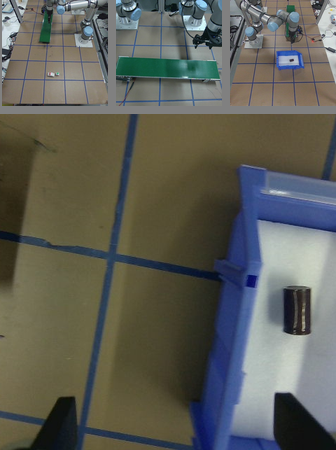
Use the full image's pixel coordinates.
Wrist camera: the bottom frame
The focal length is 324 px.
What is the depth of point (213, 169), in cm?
38.6
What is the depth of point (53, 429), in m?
0.116
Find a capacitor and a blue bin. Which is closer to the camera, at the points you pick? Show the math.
Capacitor: at (298, 311), depth ≈ 37.9 cm
Blue bin: at (236, 324), depth ≈ 29.5 cm
Depths: 29.5 < 37.9
Closer to the camera: blue bin
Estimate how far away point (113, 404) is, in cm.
43.3
